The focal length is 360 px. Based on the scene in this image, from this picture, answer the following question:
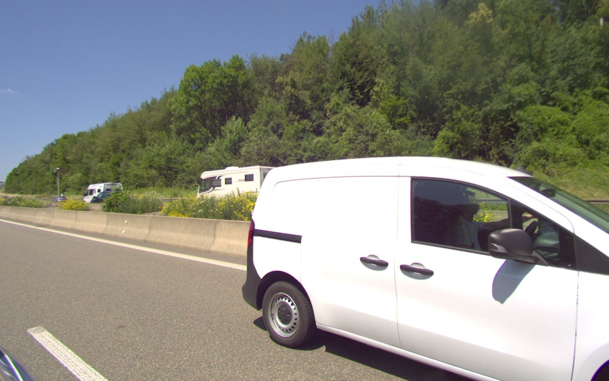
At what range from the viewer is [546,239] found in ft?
10.0

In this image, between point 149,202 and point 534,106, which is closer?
point 149,202

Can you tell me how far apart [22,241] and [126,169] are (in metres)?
67.8

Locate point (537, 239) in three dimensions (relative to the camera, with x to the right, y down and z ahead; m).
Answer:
(1.85, 0.38, 2.89)

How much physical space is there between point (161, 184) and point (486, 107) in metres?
55.8

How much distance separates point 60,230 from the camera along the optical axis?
15.7 meters

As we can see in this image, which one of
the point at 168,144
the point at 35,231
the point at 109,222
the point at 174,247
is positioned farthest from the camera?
the point at 168,144

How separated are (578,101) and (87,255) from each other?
119ft

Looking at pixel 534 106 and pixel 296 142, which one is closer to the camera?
pixel 534 106

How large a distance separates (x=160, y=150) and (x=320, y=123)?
32979 mm

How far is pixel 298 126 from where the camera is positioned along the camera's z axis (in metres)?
46.6

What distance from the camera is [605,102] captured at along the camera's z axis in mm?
29381

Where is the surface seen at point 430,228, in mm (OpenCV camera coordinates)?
(926, 273, 2653)

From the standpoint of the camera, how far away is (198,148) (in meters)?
63.9

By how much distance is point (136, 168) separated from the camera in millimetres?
70849

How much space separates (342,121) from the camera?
42.1 m

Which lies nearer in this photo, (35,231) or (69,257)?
(69,257)

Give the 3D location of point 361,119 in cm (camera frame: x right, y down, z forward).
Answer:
(623, -748, 3906)

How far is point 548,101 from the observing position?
32.1 meters

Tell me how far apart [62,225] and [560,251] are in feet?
63.7

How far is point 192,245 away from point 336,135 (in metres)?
34.6

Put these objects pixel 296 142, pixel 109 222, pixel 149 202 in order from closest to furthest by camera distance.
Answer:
pixel 109 222 < pixel 149 202 < pixel 296 142

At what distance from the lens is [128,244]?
11.0 metres
